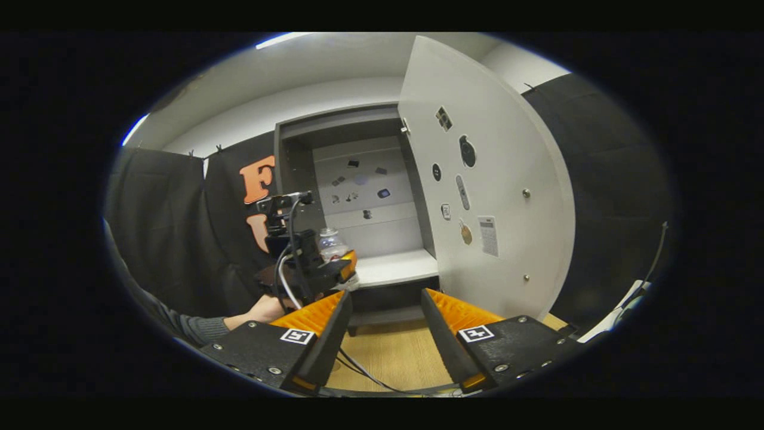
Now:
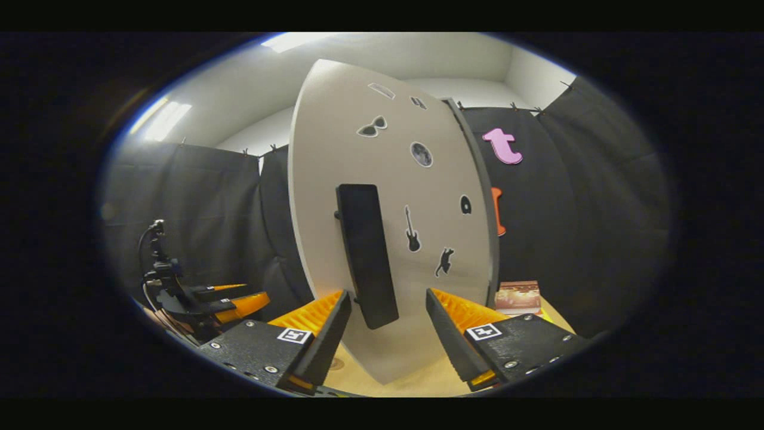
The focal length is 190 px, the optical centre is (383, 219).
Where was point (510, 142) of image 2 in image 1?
hidden
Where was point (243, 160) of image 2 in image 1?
[189, 163]
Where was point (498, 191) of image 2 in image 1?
hidden
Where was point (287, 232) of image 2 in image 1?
[237, 236]
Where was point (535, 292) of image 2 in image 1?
hidden
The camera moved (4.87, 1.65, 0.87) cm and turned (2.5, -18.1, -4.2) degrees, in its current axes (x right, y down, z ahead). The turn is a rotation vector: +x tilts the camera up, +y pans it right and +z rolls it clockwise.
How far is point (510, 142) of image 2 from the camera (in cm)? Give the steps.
In image 1: hidden, so can't triangulate
Depth by eye ~ 74.0 cm
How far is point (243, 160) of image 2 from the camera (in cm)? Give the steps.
In image 1: (189, 163)
Lens distortion: too large to triangulate
Depth by eye ~ 97.0 cm
